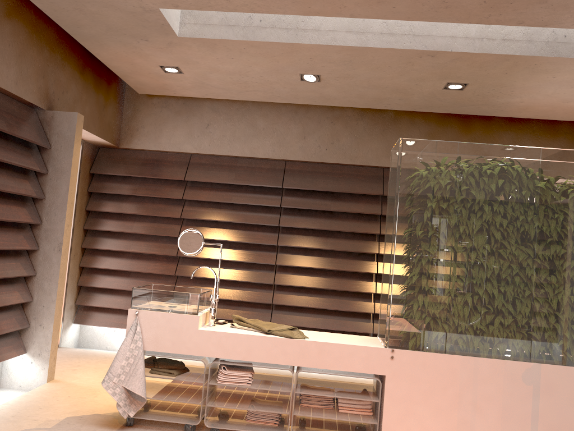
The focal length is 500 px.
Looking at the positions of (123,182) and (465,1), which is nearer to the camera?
(465,1)

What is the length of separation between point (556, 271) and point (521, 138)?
245 cm

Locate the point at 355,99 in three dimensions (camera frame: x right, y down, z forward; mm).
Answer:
(615, -1043, 4455)

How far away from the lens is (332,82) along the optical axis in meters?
4.08

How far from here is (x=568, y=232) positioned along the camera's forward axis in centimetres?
277

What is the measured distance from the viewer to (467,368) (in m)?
2.76

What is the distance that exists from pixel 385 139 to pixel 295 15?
190 centimetres

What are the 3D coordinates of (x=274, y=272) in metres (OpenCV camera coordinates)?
(-0.12, 0.56, 4.88)

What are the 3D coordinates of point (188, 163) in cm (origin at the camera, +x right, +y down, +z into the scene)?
(-101, -53, 506)

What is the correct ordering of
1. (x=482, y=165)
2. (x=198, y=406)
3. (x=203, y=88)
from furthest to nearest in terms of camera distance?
(x=203, y=88)
(x=198, y=406)
(x=482, y=165)

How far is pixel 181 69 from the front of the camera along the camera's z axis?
4082mm

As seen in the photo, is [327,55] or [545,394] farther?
[327,55]

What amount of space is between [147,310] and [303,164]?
8.40 ft

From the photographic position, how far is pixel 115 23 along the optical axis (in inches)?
130

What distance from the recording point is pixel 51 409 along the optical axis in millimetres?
3090

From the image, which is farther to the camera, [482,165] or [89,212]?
[89,212]

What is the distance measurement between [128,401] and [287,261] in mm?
2285

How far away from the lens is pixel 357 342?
2.92 meters

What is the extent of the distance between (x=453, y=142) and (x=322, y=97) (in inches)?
73.9

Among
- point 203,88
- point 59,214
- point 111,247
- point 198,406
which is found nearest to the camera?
point 198,406

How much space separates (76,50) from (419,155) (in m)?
2.99

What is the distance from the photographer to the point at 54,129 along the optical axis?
12.3 feet

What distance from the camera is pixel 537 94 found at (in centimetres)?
393
